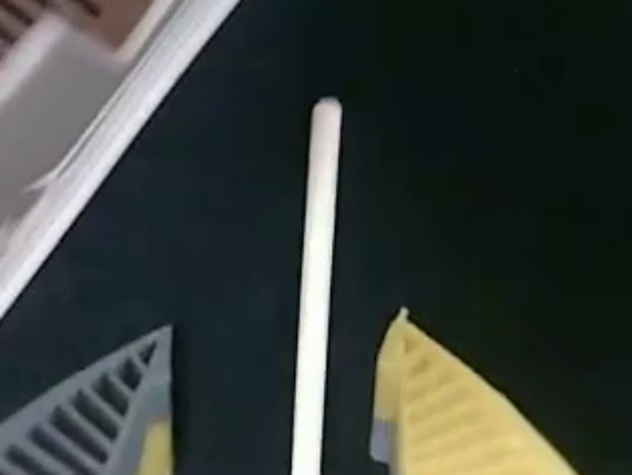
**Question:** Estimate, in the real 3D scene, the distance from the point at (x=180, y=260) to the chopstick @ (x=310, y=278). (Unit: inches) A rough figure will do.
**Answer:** ~1 inch

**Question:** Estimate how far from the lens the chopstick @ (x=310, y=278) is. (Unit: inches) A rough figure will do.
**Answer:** ~7 inches

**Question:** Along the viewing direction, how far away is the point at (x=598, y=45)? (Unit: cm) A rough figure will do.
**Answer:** ~18 centimetres

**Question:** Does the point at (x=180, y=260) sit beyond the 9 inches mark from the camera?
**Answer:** Nope

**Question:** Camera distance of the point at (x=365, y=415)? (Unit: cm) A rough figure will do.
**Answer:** ~20 centimetres

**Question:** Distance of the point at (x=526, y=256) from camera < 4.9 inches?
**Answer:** Nope

